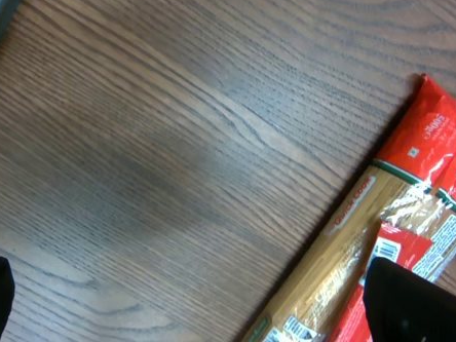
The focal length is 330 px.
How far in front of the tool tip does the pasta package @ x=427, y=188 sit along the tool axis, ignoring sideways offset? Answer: 109 mm
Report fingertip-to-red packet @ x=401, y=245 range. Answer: 177 mm
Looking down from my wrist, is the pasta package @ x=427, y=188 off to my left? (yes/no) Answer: No
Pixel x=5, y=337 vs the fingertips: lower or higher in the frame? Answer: Lower
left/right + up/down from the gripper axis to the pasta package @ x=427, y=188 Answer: Right: 154 mm, down: 37 mm
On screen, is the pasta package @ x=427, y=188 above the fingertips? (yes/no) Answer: Yes
